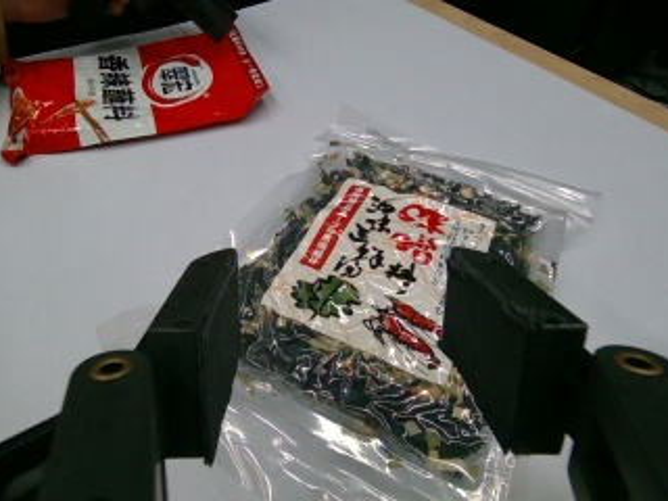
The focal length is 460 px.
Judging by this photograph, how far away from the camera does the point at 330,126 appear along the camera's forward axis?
369mm

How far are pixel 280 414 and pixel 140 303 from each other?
108 millimetres

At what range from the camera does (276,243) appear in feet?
0.865

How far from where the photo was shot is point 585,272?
0.282 m

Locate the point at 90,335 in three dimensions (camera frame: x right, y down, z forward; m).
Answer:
(-0.131, 0.046, 0.236)

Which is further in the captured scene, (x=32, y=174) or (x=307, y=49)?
(x=307, y=49)

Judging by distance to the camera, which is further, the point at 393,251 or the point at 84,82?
the point at 84,82

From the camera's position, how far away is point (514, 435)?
0.250 ft

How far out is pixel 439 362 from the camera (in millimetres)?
221

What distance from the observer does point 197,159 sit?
0.337 m

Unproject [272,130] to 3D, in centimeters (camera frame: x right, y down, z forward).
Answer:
(-5.0, -9.7, 36.5)

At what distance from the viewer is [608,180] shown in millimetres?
341

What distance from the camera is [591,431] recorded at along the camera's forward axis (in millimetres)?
68

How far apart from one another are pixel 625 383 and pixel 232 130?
0.343 m

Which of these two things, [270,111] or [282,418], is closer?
[282,418]

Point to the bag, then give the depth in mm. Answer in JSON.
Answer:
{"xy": [385, 282], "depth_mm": 247}

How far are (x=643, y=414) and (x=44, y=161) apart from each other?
0.383 metres

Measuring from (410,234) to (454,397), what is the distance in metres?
0.099
